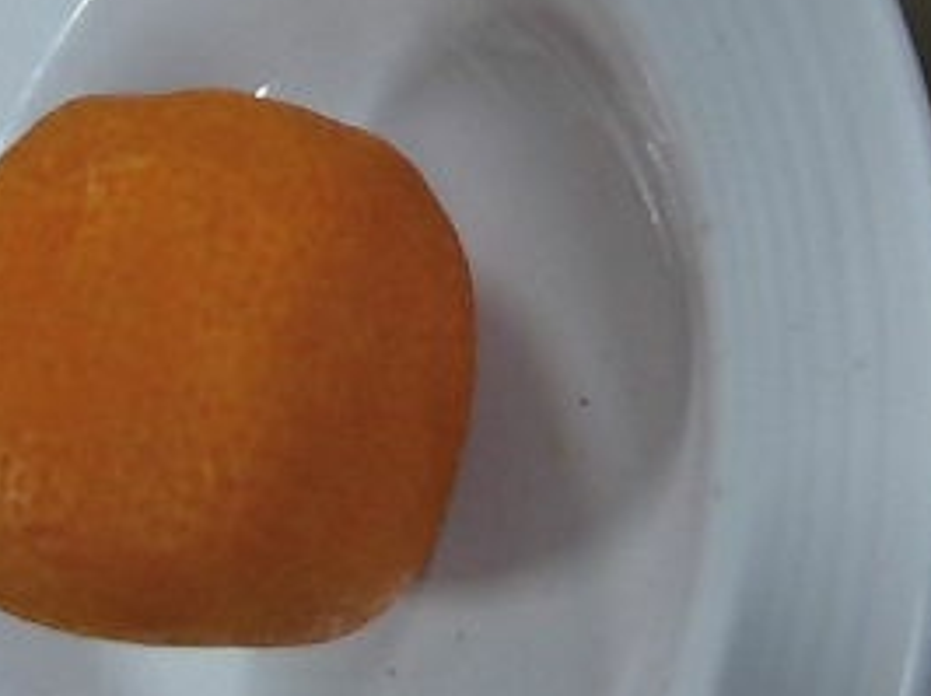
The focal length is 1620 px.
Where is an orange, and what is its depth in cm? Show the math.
Location: (194, 337)
Edges: (189, 92), (189, 641)
Size in the image = 641 - 92 = 549 px
Physical size ~ 6.4 cm
Distance = focal length * physical size / size in the image = 1620 * 6.4 / 549 = 18.9 cm
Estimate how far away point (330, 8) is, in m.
0.240
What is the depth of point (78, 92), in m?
0.270
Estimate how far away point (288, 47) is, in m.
0.248
